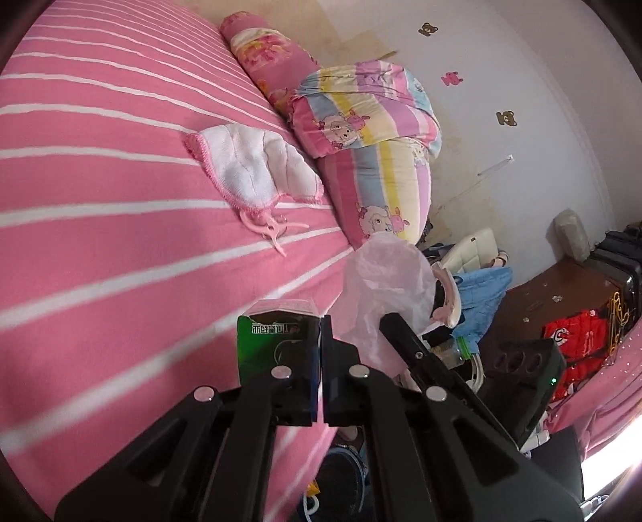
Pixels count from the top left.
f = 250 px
Q: Depth to the spot at column 272, row 385, please. Reply in plain English.
A: The distance from the camera to the spot at column 272, row 385 is 7.2 centimetres.
Q: Distance of the spot at column 117, row 282 relative to the spot at column 236, row 280? Reply in plain English.
A: The spot at column 117, row 282 lies at a distance from the spot at column 236, row 280 of about 13.4 centimetres.
Q: camera-to-spot at column 381, row 133 minus camera-to-spot at column 117, row 282? Reply in plain English.
A: Along the optical axis, the spot at column 381, row 133 is offset behind the spot at column 117, row 282 by 42.8 centimetres.
Q: distance from the spot at column 377, row 230 to the spot at column 272, row 385? Reply in plain English.
A: The real-world distance between the spot at column 377, row 230 and the spot at column 272, row 385 is approximately 58.3 centimetres.
